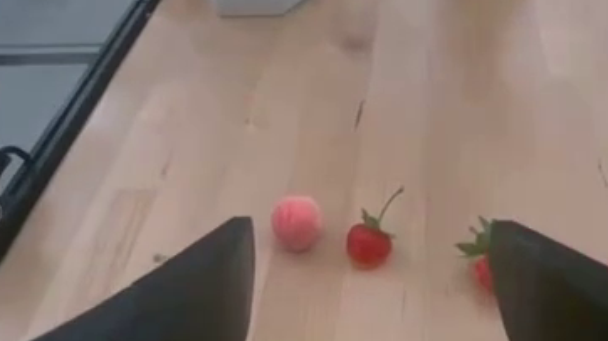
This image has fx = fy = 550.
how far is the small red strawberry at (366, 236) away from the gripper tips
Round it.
22 centimetres

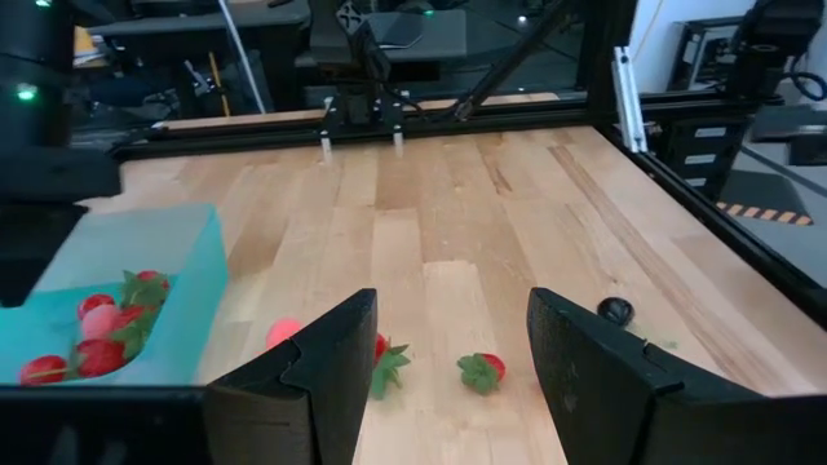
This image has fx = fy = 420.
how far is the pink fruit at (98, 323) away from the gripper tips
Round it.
32 centimetres

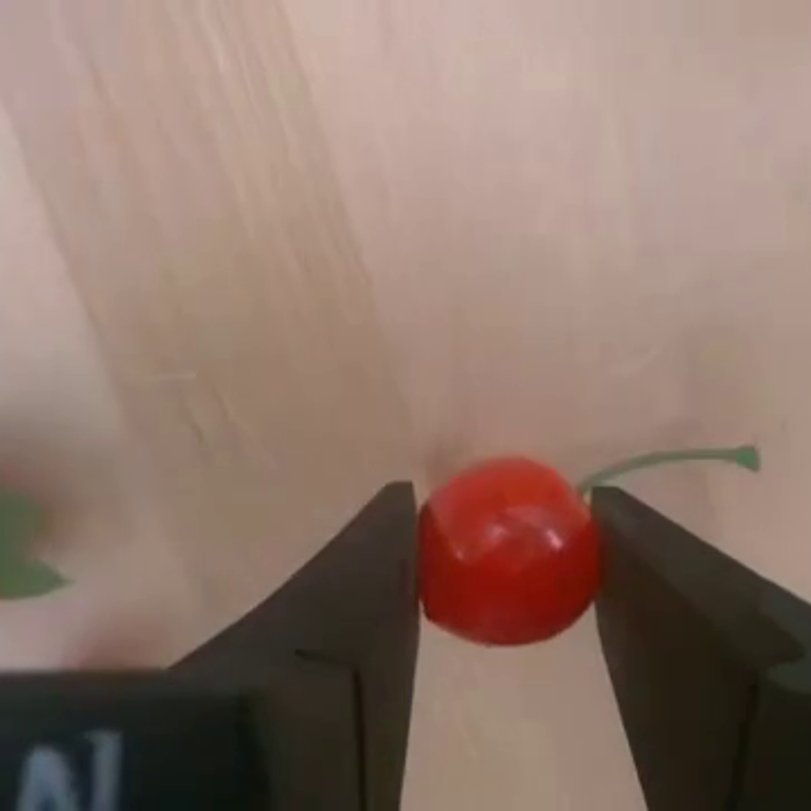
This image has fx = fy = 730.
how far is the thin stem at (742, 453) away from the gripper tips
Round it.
5 centimetres

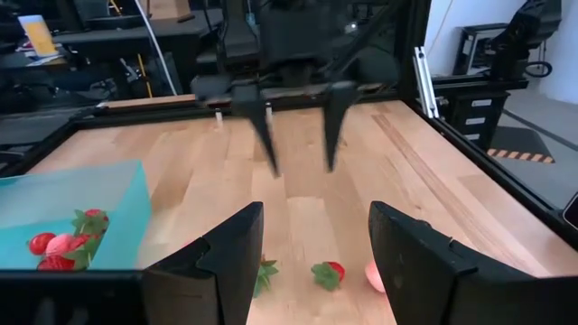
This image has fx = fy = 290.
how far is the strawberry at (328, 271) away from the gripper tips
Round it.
17 centimetres

